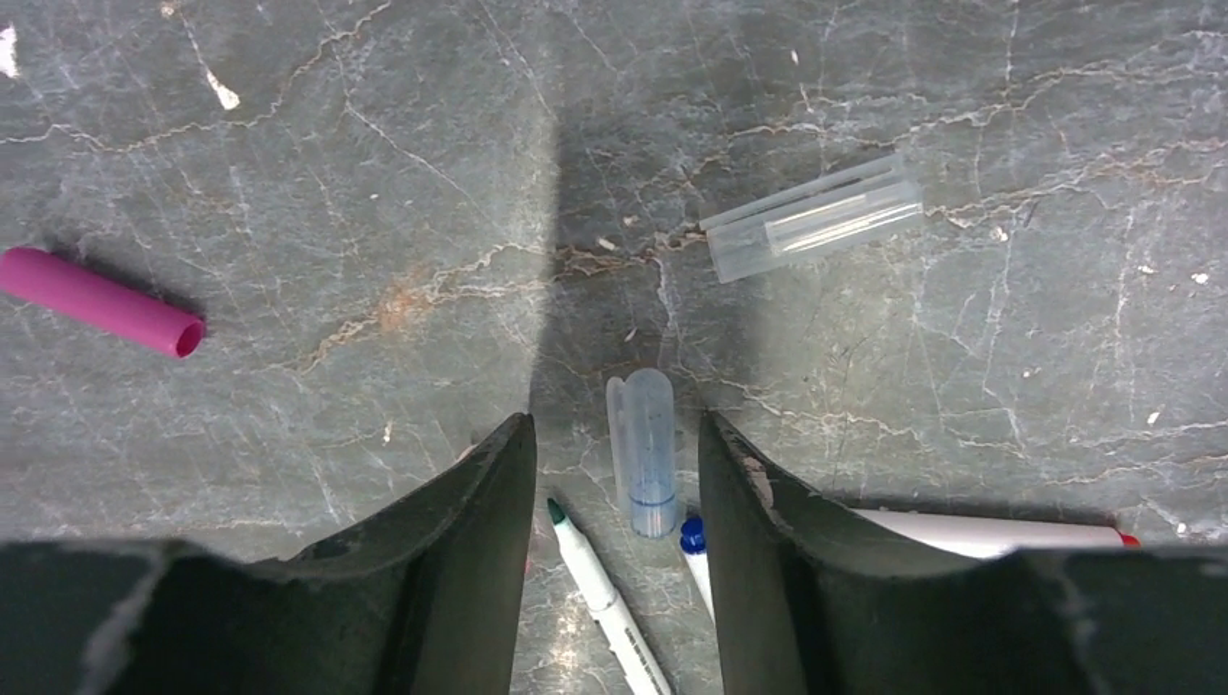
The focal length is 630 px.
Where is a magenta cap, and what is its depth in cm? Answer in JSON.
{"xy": [39, 278], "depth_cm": 14.4}
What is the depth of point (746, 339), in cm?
14.1
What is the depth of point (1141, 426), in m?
0.139
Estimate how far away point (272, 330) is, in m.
0.154
